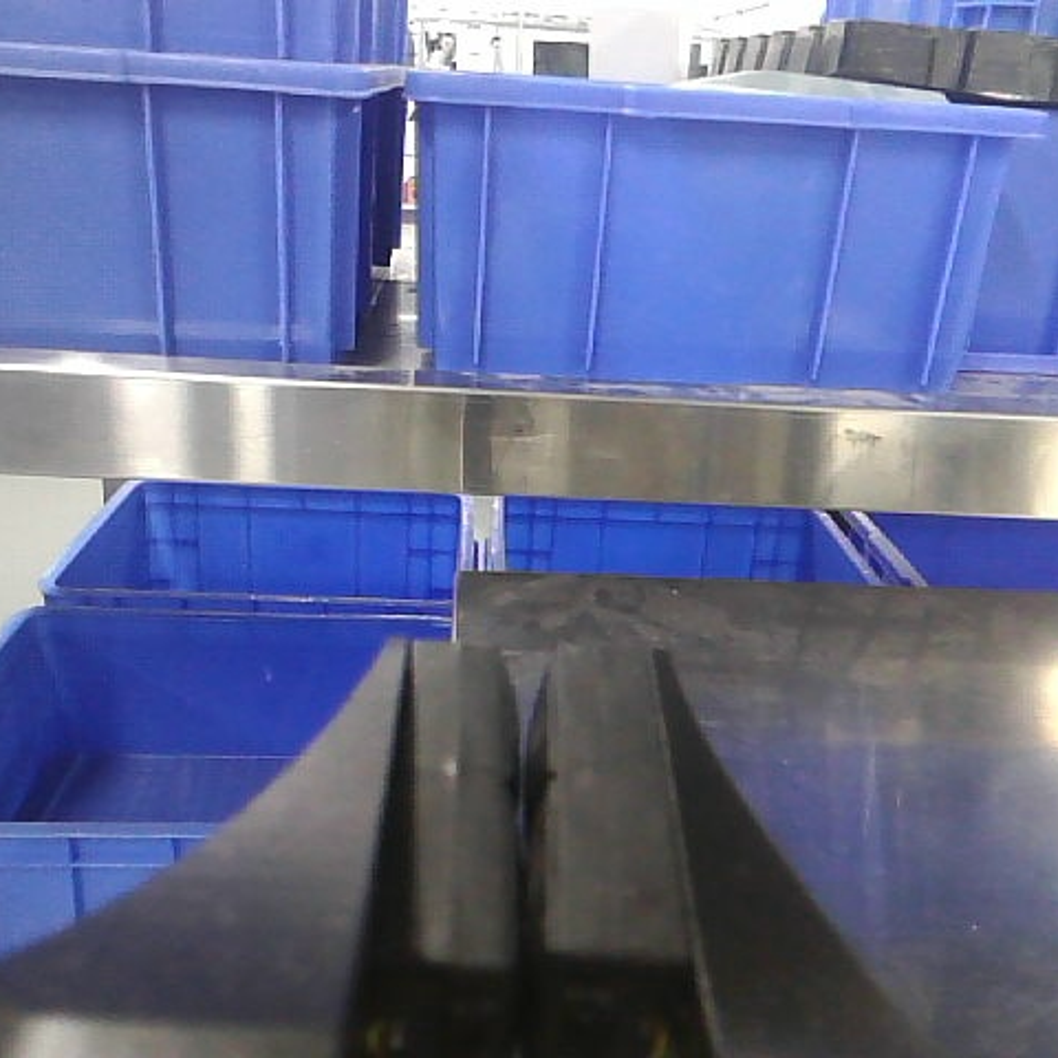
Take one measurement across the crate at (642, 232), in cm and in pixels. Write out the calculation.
Physical size ~ 32.7 cm
Edges: (422, 219), (983, 254)
Size in pixels = sqrt((983 - 422)**2 + (254 - 219)**2) = 562 px
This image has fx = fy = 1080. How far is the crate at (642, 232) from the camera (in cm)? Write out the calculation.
Depth = focal length * physical size / size in pixels = 1080 * 32.7 / 562 = 62.8 cm
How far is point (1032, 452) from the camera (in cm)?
60.2
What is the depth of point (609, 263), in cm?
61.2
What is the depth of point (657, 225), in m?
0.58
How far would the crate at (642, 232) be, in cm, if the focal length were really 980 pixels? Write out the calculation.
Depth = focal length * physical size / size in pixels = 980 * 32.7 / 562 = 57.0 cm
